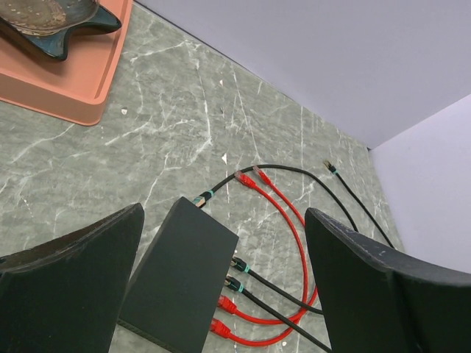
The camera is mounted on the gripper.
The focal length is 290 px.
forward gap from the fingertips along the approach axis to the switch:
34 mm.
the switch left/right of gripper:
Left.
